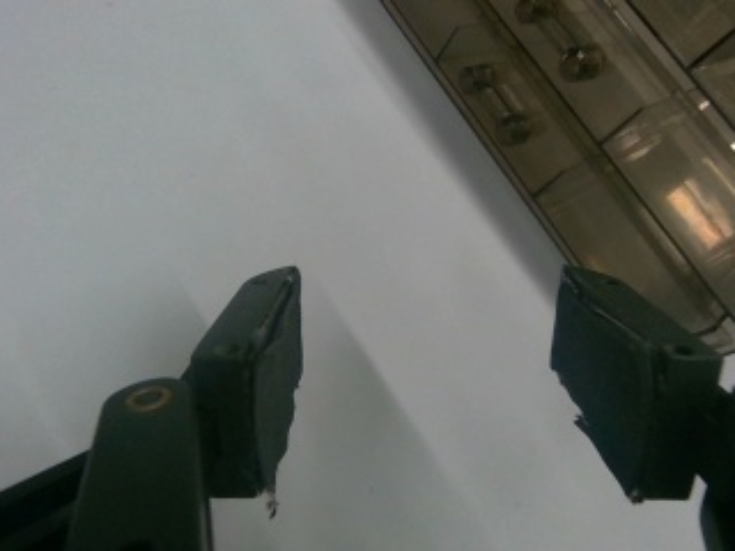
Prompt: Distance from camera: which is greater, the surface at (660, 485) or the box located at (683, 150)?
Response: The box located at (683, 150), I'd say.

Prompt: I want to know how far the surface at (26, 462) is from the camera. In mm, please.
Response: The depth is 111 millimetres.

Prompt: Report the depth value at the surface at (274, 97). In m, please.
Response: 0.175 metres from the camera.

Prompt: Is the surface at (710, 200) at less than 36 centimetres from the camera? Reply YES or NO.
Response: YES

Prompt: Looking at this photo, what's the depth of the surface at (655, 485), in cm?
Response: About 7.2 centimetres from the camera.

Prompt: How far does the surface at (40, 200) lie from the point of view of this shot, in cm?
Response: 13.2 centimetres.

